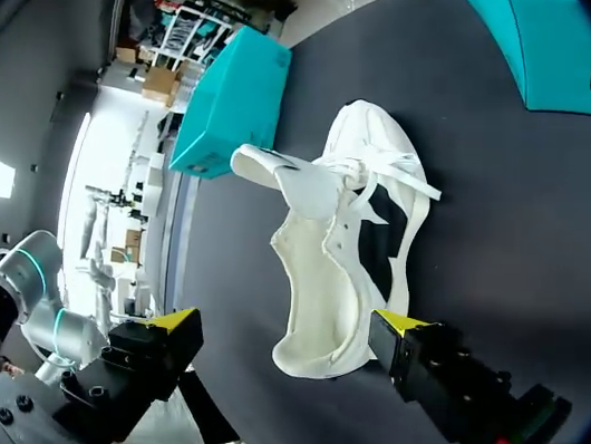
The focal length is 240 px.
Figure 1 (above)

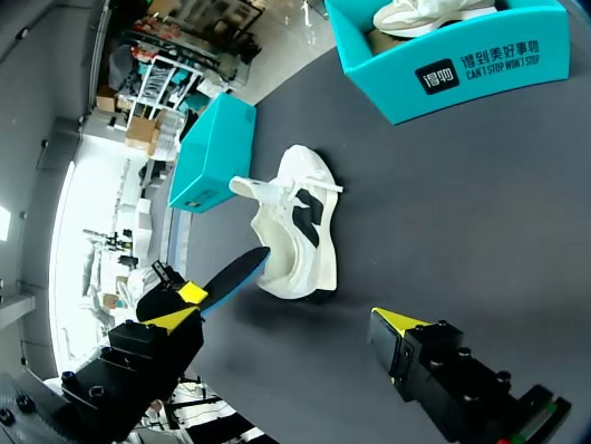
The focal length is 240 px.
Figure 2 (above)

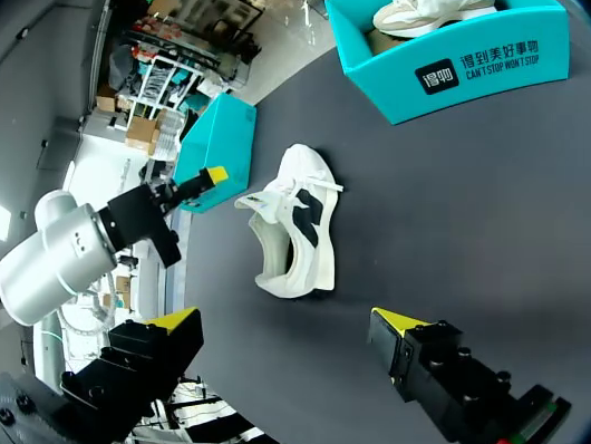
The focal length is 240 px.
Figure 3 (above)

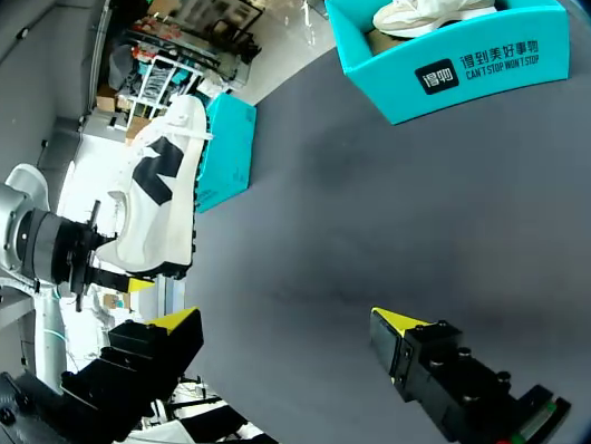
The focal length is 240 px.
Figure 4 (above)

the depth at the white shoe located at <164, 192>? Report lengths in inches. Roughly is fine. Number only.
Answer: 10
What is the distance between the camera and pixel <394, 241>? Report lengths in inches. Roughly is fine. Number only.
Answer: 13
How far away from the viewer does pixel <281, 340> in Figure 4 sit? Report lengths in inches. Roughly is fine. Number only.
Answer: 17
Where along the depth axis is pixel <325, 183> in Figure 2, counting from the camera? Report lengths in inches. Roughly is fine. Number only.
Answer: 15
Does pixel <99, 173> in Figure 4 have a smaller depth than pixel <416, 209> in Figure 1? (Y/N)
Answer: N
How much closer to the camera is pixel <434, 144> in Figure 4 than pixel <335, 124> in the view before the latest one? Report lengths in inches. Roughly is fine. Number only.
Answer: 6
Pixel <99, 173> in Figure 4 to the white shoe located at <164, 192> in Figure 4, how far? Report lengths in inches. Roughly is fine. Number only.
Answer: 186
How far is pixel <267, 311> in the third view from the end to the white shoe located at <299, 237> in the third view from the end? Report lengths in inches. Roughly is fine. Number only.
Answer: 9
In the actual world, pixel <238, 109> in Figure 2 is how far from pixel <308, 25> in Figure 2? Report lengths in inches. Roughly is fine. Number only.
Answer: 98
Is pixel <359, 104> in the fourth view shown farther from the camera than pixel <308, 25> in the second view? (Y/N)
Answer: N
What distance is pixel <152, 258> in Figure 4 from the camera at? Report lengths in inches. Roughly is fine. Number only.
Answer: 9
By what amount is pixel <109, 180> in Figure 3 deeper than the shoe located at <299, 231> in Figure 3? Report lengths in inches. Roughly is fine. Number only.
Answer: 118
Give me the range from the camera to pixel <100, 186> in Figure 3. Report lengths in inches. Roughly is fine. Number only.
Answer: 127
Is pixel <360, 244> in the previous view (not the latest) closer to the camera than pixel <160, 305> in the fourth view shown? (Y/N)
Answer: Y
